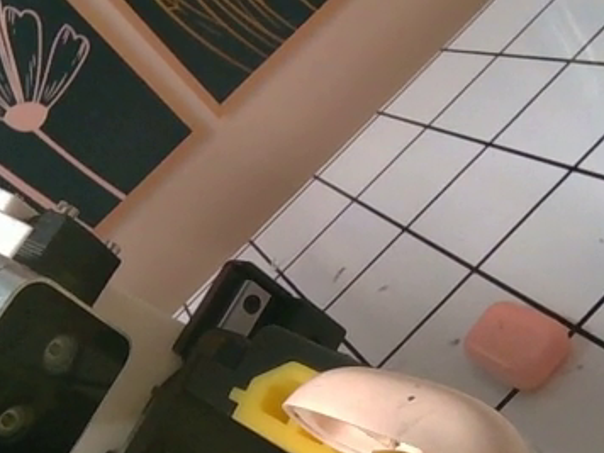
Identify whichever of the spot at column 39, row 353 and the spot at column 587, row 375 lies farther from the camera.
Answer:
the spot at column 587, row 375
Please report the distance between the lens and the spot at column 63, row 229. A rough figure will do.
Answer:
16cm
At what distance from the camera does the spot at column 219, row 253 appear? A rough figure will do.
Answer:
80cm
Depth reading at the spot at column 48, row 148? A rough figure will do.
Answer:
71cm
